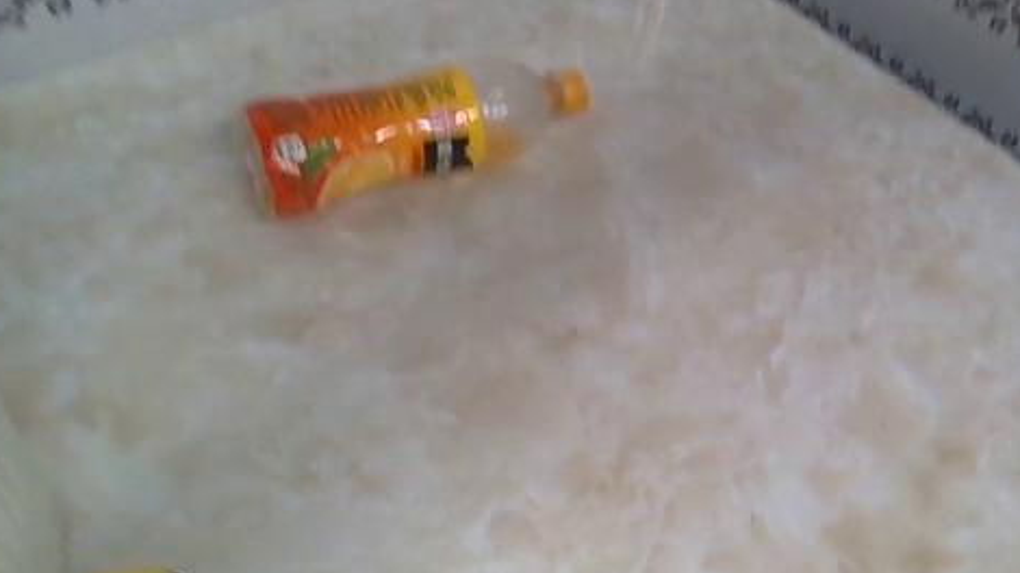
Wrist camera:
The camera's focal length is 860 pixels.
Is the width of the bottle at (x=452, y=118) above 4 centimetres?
yep
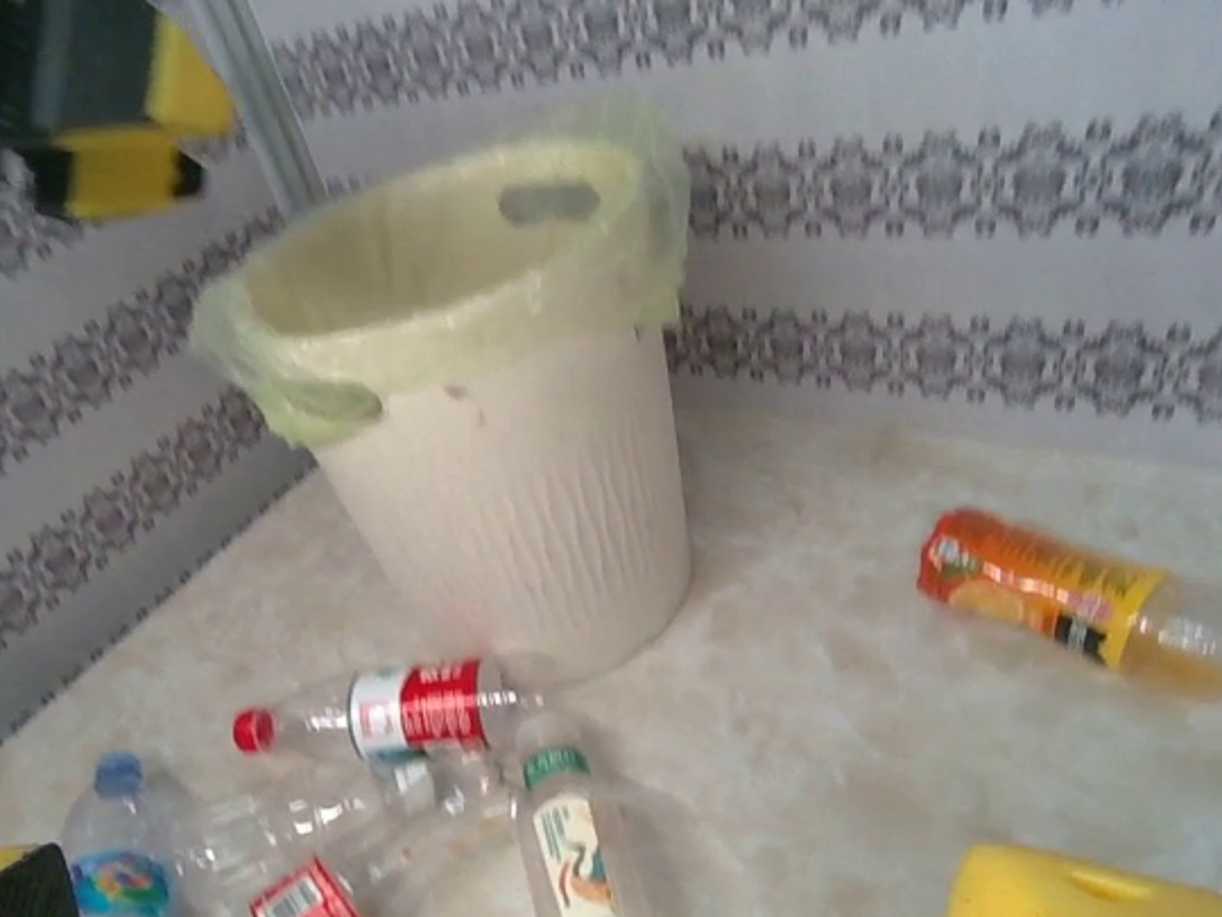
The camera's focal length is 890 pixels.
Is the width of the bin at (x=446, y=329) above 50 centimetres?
nope
